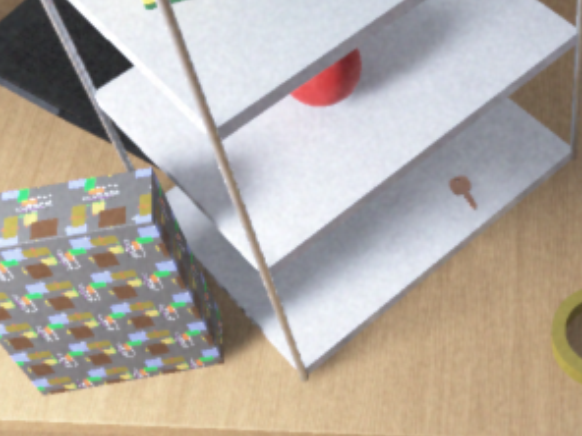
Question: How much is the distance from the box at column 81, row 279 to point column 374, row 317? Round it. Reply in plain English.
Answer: The direct distance between the box at column 81, row 279 and point column 374, row 317 works out to 0.3 metres.

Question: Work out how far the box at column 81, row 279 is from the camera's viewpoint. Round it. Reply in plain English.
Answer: Along the camera's viewing axis, the box at column 81, row 279 is 1.0 metres out.

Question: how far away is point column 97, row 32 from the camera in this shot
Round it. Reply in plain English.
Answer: Measured from the camera, point column 97, row 32 is 1.4 metres away.

